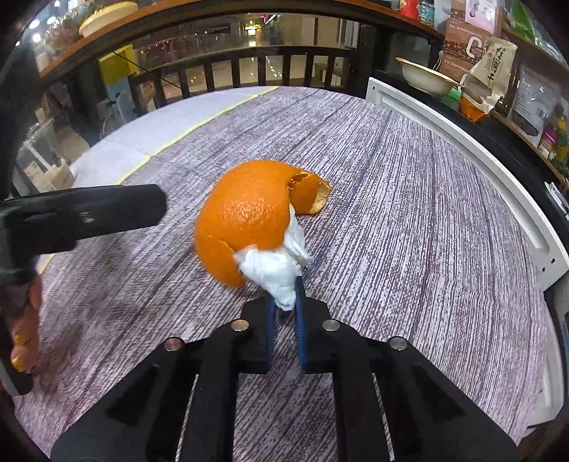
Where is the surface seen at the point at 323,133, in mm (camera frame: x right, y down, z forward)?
(50, -127, 266)

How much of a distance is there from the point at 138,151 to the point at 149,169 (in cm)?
7.5

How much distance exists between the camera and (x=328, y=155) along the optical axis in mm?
233

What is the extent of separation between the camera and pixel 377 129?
0.285 m

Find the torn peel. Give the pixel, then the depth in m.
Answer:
(245,210), 0.111 m

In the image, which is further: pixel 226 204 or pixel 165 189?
pixel 165 189

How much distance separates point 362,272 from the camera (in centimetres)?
14.5

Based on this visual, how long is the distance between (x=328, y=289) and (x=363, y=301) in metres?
0.025

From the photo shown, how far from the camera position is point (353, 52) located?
927 millimetres

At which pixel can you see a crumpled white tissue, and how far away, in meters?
(277, 266), 0.111 meters

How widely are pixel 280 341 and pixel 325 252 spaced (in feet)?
0.231

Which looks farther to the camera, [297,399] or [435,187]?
[435,187]

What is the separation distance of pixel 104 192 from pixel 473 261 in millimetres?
261

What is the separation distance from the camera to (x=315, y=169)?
215 mm

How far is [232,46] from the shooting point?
81.4 centimetres

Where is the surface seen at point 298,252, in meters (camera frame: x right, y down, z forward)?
(0.007, 0.012, 0.122)

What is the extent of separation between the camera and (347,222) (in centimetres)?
17.2

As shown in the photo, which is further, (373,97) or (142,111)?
(142,111)

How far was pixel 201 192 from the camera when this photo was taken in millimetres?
195
